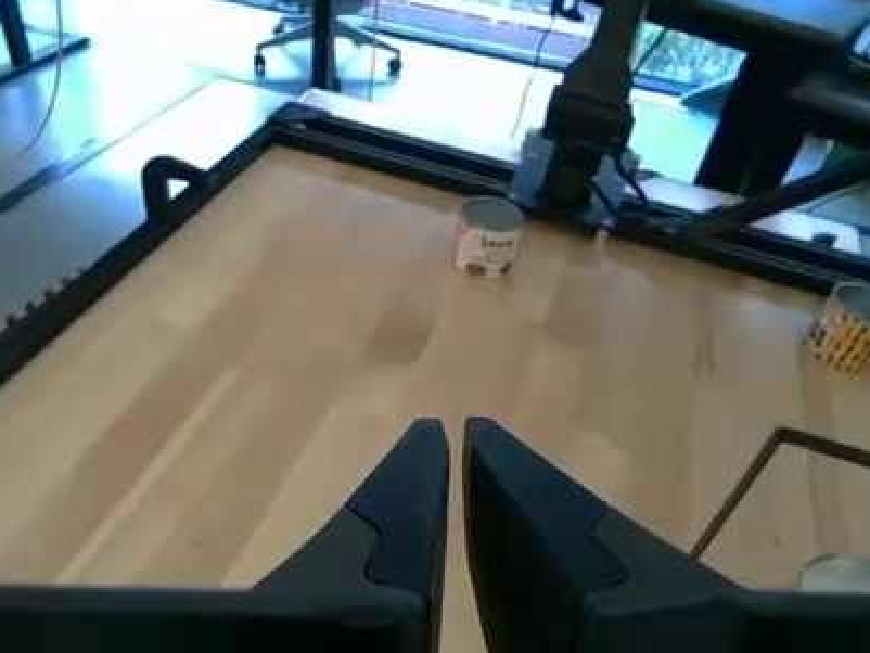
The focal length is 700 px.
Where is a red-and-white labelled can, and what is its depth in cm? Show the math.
Location: (489, 218)
Opposite edges: (481, 273), (494, 199)
Size in the image = sqrt((494 - 481)**2 + (273 - 199)**2) = 75 px
Real size ~ 7.8 cm
Distance = focal length * real size / size in the image = 700 * 7.8 / 75 = 72.8 cm
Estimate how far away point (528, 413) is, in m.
0.58
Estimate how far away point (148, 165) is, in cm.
76.3
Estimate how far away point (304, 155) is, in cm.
87.3
